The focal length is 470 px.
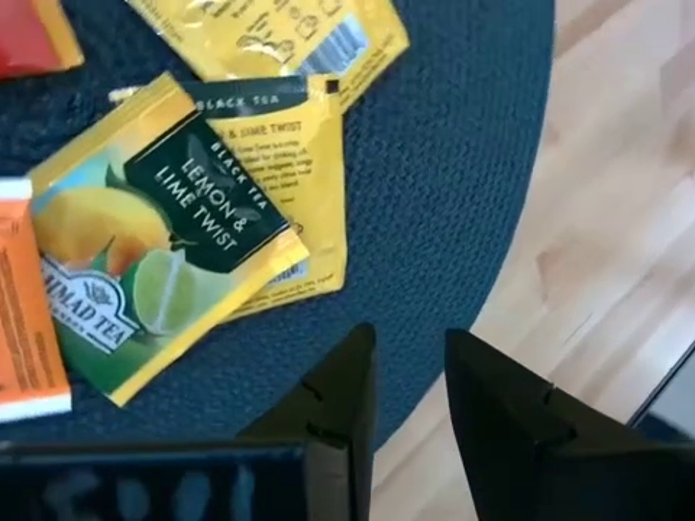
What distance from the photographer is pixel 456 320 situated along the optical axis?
0.736ft

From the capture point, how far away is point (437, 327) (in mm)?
219

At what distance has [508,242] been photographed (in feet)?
0.74

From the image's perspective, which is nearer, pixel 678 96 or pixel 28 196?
pixel 28 196

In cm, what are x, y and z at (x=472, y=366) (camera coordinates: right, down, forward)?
(2.3, 1.9, 8.3)

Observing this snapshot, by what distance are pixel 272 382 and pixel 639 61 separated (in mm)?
245

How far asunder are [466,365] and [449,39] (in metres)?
0.14

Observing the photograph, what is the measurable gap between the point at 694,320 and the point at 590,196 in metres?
0.23

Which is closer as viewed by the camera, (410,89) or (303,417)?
(303,417)

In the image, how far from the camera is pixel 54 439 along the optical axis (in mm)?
143

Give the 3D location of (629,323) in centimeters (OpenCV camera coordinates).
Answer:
(20.3, 4.5, 32.5)

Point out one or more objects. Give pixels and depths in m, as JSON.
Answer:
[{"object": "yellow-green lemon packet", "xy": [168, 248], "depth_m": 0.136}]

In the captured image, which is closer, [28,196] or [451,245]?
[28,196]

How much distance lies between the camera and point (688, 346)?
0.40 m

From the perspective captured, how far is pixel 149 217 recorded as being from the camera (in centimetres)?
13.1

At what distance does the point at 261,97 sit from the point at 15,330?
0.295 feet

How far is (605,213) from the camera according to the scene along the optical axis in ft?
0.87

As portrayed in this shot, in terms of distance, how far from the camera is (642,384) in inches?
14.54
